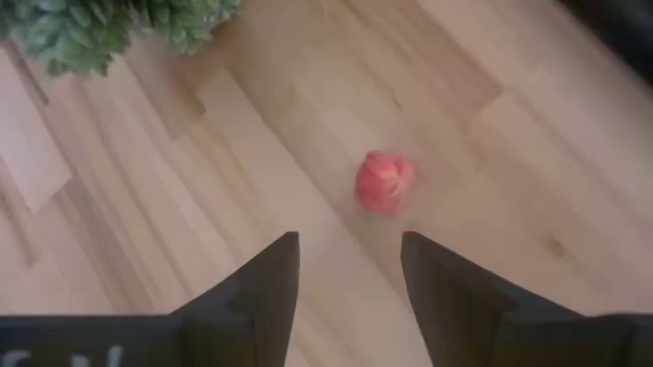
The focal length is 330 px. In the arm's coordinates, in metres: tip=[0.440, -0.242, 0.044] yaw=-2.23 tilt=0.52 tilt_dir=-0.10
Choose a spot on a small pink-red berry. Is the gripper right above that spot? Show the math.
Small pink-red berry: at (385, 182)
Spot straight below the gripper: (378, 233)
Offset right in the picture: about 0.005 m
Offset up in the picture: about 0.023 m
Picture right, in the arm's axes = (cos(yaw), sin(yaw)) = (cos(-2.23), sin(-2.23)) = (-0.612, -0.790)
Picture up, in the arm's axes = (-sin(yaw), cos(yaw)) = (0.790, -0.612)
Move = offset right * picture right + offset up * picture up = 0.005 * (-0.612, -0.790) + 0.023 * (0.790, -0.612) = (0.015, -0.018) m
New position = tip + move = (0.440, -0.242) + (0.015, -0.018) = (0.455, -0.260) m
Length of the move = sqrt(0.015^2 + (-0.018)^2) = 0.023 m
Lined up (within 0.02 m)? 0.023 >= 0.02, so no
